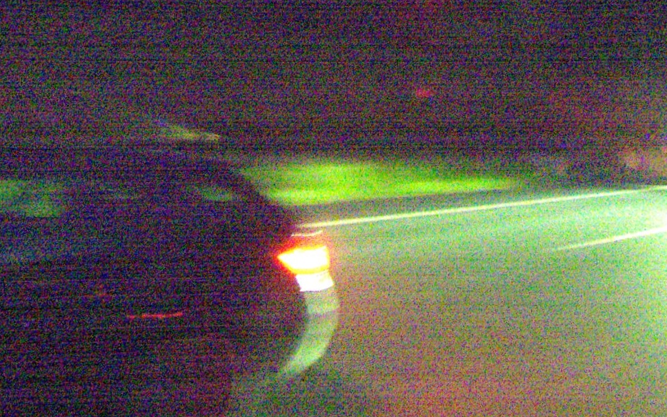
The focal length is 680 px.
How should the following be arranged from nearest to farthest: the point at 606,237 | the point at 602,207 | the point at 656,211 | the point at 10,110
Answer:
the point at 606,237
the point at 656,211
the point at 602,207
the point at 10,110

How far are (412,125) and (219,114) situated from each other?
7.12 metres

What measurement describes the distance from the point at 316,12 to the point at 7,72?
1646cm

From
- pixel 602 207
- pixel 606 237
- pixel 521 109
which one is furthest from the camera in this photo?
pixel 521 109

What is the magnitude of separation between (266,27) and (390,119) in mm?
8315

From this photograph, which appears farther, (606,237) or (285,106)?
(285,106)

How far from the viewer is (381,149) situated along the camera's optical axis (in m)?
20.3

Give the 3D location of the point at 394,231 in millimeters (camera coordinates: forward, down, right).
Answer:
(10406, 333, 924)

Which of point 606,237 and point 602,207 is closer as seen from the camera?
point 606,237

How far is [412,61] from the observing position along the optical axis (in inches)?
1070

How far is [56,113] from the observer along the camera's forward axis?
646 inches

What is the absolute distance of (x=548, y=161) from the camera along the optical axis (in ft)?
71.8

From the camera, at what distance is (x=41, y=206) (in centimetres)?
294

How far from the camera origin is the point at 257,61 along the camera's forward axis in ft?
73.0

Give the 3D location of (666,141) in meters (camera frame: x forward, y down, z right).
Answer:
(32.52, -3.10, 16.22)

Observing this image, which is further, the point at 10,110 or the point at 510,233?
the point at 10,110

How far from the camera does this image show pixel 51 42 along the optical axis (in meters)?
18.6

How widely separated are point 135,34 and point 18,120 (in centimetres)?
624

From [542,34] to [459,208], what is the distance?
89.9ft

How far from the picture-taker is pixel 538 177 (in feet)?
67.0

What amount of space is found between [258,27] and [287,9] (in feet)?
40.0

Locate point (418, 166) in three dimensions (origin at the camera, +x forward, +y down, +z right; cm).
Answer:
(1972, -116, 247)

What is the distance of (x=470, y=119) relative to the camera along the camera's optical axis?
83.2 ft
